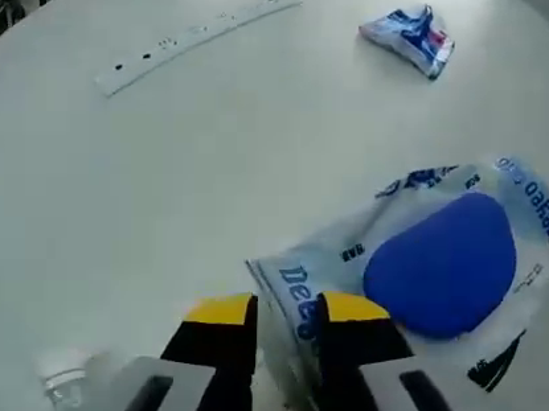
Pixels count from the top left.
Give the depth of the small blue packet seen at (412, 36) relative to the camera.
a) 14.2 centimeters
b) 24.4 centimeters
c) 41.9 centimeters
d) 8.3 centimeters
b

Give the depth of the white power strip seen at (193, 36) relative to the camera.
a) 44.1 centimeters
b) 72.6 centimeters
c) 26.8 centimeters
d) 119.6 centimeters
c

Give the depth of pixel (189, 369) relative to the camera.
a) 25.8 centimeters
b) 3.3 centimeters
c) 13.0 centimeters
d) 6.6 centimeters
d

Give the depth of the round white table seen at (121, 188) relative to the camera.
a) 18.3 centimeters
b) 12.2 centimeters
a

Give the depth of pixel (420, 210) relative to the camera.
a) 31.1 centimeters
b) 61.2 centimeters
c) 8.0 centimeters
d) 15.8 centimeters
d

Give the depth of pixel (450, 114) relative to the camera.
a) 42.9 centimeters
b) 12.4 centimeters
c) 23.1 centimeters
c

